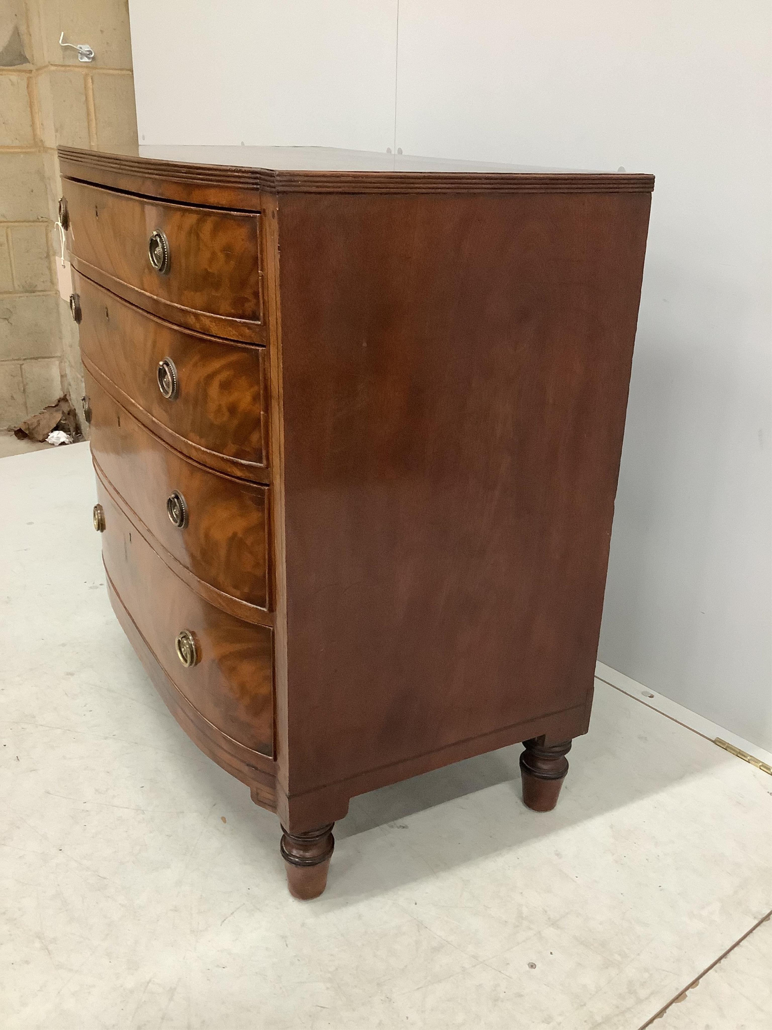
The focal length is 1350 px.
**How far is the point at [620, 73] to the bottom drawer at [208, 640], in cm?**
approximately 109 centimetres

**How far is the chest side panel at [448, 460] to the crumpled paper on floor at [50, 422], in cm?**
approximately 253 centimetres

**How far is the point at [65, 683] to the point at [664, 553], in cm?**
approximately 104 centimetres

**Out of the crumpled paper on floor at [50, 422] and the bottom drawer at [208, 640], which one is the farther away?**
the crumpled paper on floor

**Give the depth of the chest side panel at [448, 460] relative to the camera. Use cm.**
approximately 171 centimetres

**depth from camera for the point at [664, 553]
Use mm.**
approximately 2242 millimetres

